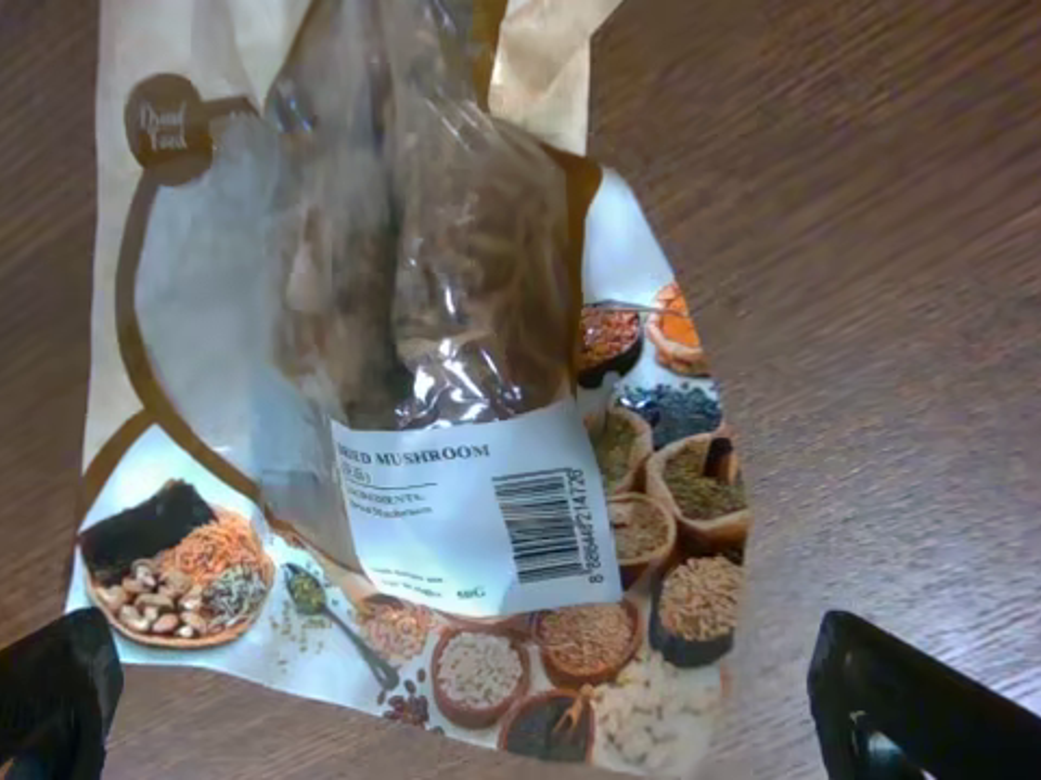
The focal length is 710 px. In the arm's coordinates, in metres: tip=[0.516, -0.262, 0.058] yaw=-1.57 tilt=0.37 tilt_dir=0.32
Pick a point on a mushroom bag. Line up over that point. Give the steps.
Mushroom bag: at (428, 434)
Going straight down, the gripper lands at: (486, 575)
Error right in the picture ≈ -0.009 m
Error up in the picture ≈ 0.026 m
Picture right, in the arm's axes = (cos(yaw), sin(yaw)) = (cos(-1.57), sin(-1.57)) = (0.001, -1.000)
Picture up, in the arm's axes = (-sin(yaw), cos(yaw)) = (1.000, 0.001)
Move = error right × picture right + error up × picture up = -0.009 × (0.001, -1.000) + 0.026 × (1.000, 0.001) = (0.026, 0.009) m
Goal = tip + move = (0.516, -0.262) + (0.026, 0.009) = (0.542, -0.253) m
Distance to move = √(0.026² + 0.009²) = 0.028 m
Lined up before the move (within 0.02 m)? 0.028 ≥ 0.02, so no
